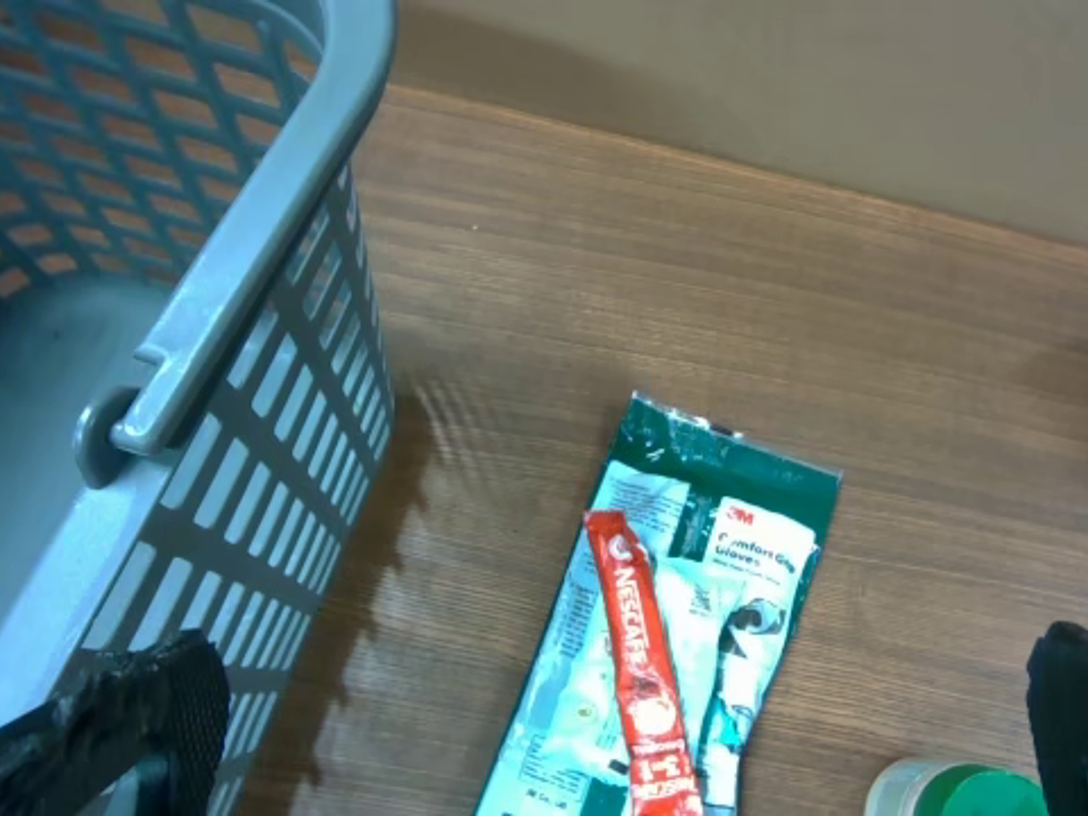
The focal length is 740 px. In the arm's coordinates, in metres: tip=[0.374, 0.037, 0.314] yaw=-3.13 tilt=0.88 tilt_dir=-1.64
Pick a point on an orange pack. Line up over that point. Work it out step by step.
Orange pack: pixel (660, 769)
Going straight down, the gripper lands at: (583, 717)
Error right in the image ≈ 0.037 m
Error up in the image ≈ -0.022 m
Image right, in the arm's axes = (cos(yaw), sin(yaw)) = (cos(-3.13), sin(-3.13)) = (-1.000, -0.012)
Image up, in the arm's axes = (-sin(yaw), cos(yaw)) = (0.012, -1.000)
Move = error right * image right + error up * image up = 0.037 * (-1.000, -0.012) + (-0.022) * (0.012, -1.000) = (-0.037, 0.022) m
Goal = tip + move = (0.374, 0.037) + (-0.037, 0.022) = (0.337, 0.059) m
Distance to move = sqrt((-0.037)^2 + 0.022^2) = 0.043 m
Lined up already (within 0.02 m)? 0.043 >= 0.02, so no
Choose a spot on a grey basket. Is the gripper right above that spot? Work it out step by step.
Grey basket: pixel (157, 381)
Going straight down, the gripper lands at: (583, 717)
Error right in the image ≈ -0.101 m
Error up in the image ≈ 0.060 m
Image right, in the arm's axes = (cos(yaw), sin(yaw)) = (cos(-3.13), sin(-3.13)) = (-1.000, -0.012)
Image up, in the arm's axes = (-sin(yaw), cos(yaw)) = (0.012, -1.000)
Move = error right * image right + error up * image up = -0.101 * (-1.000, -0.012) + 0.060 * (0.012, -1.000) = (0.102, -0.059) m
Goal = tip + move = (0.374, 0.037) + (0.102, -0.059) = (0.476, -0.022) m
Distance to move = sqrt(0.102^2 + (-0.059)^2) = 0.118 m
Lined up (within 0.02 m)? 0.118 >= 0.02, so no
